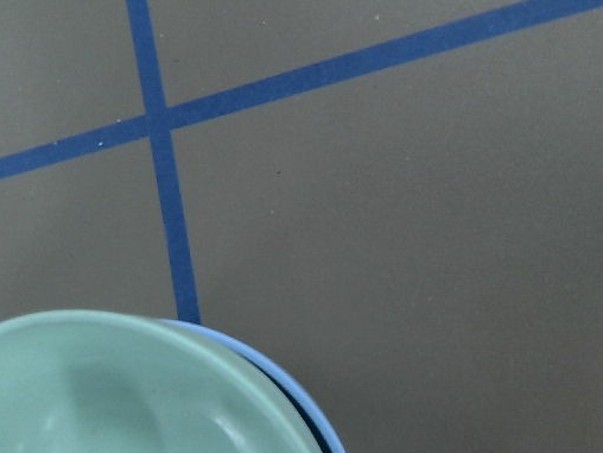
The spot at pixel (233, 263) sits 22 cm from the camera.
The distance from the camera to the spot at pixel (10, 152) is 25 cm.
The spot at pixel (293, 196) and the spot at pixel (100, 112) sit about 10 cm from each other.
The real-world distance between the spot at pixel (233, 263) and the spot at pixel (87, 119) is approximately 10 cm.
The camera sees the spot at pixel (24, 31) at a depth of 26 cm.
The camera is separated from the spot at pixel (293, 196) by 22 cm.
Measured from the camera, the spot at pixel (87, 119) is 25 cm away.
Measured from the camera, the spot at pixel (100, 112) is 24 cm away.
